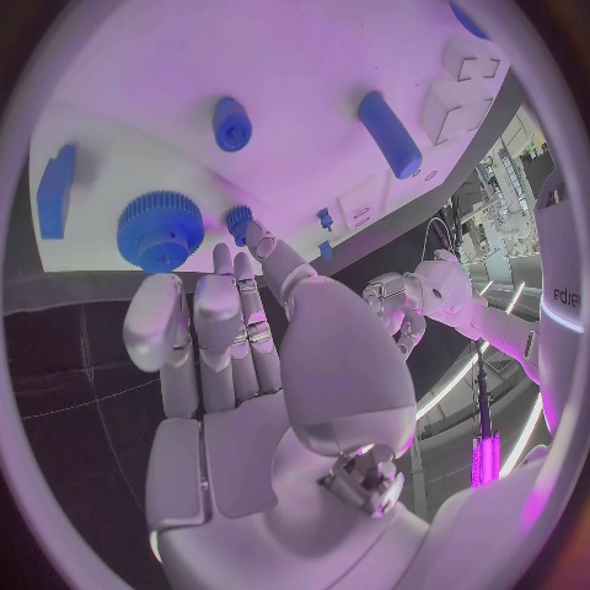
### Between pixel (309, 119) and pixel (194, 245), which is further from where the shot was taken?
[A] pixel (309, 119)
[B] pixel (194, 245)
B

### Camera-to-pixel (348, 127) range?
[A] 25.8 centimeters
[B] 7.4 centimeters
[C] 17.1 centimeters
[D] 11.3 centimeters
B

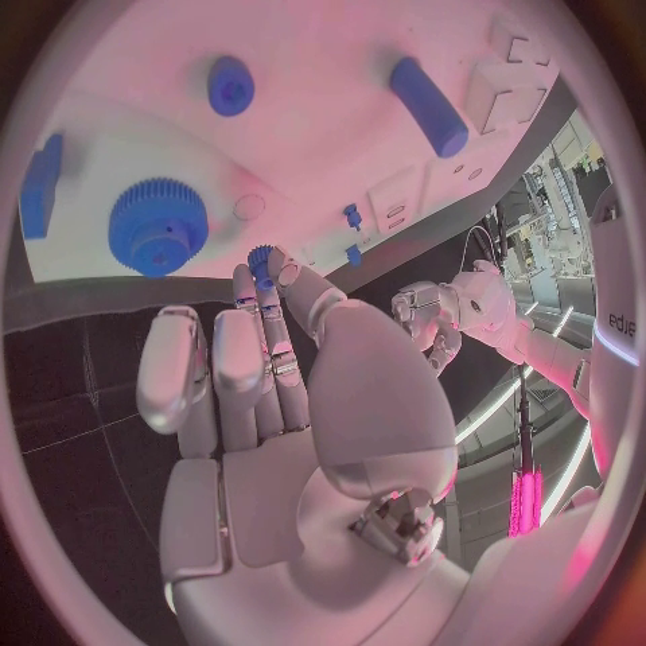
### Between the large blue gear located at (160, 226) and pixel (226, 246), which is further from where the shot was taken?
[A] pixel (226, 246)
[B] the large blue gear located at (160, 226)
A

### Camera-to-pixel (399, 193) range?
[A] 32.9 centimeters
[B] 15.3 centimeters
B

